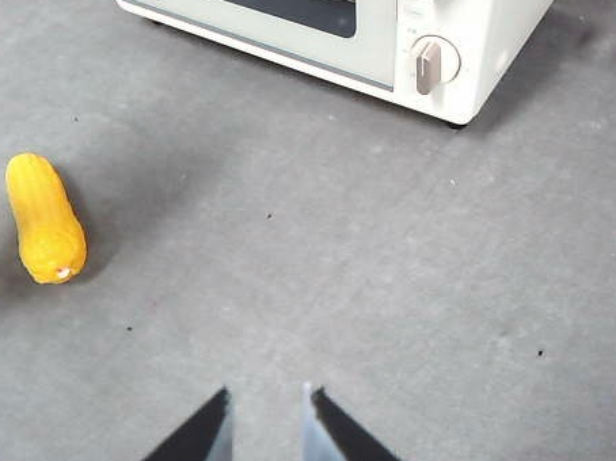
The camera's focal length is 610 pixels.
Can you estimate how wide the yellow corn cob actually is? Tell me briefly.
Maybe 0.043 m.
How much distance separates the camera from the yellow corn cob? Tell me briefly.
I'd estimate 0.446 m.
